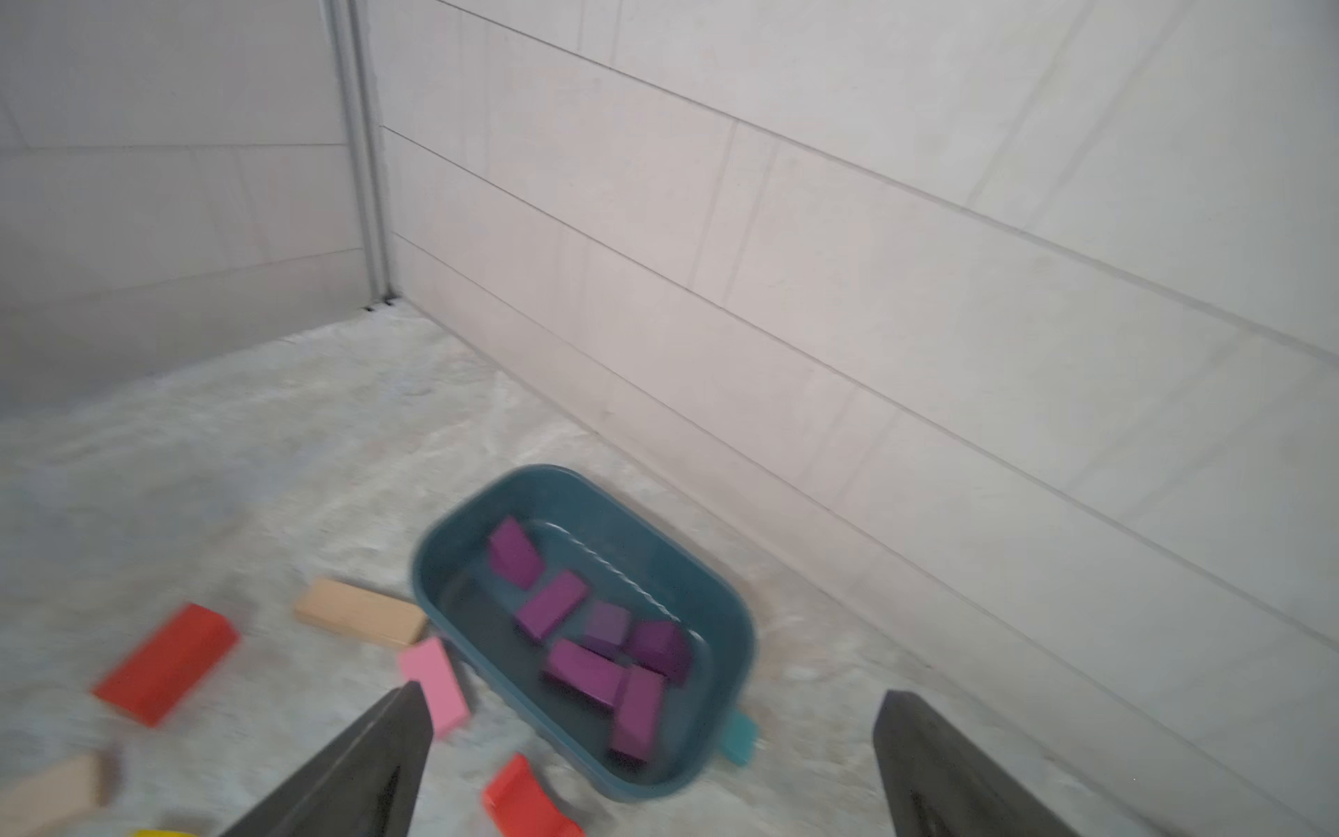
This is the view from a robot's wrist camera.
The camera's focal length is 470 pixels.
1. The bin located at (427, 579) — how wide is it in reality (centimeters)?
roughly 18 centimeters
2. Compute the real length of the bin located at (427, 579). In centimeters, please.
Best guess, 26 centimeters.
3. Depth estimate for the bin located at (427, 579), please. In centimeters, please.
It's 37 centimeters away.
